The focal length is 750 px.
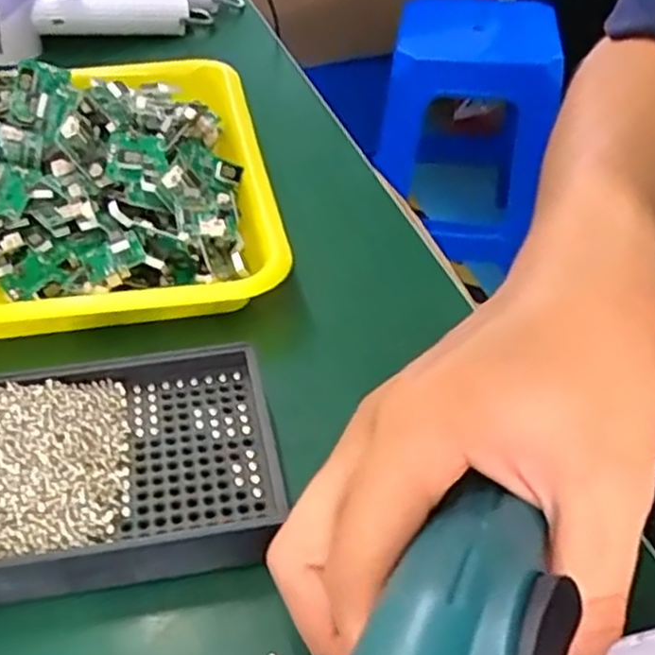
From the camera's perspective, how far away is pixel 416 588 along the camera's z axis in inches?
6.59

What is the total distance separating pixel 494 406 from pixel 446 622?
5.9 cm

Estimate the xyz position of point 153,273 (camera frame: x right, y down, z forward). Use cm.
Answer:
(-8.4, -2.6, 36.0)

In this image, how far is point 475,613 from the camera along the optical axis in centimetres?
15.4

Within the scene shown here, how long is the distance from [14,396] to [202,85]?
11.54 inches

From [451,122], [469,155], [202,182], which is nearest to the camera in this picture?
[202,182]

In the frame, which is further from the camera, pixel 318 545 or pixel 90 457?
pixel 90 457

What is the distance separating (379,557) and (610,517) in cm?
5.9

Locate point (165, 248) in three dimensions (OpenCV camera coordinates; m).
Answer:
(-0.078, -0.038, 0.360)

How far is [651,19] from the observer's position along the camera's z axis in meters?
0.352

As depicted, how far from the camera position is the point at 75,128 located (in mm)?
364

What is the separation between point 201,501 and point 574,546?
13.1 centimetres

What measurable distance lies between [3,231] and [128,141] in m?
0.079

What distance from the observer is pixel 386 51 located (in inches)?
65.05

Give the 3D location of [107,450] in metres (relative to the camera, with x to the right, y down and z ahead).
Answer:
(-0.083, 0.047, 0.278)

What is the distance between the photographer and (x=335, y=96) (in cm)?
156.9

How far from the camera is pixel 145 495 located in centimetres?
26.7

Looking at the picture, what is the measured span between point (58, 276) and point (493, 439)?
9.73 inches

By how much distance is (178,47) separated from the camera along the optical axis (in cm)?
60.6

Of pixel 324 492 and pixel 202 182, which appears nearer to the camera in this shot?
pixel 324 492

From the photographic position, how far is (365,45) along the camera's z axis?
158.5 cm

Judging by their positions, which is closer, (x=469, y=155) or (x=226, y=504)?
(x=226, y=504)

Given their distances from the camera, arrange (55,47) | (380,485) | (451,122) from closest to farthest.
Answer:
(380,485) < (55,47) < (451,122)
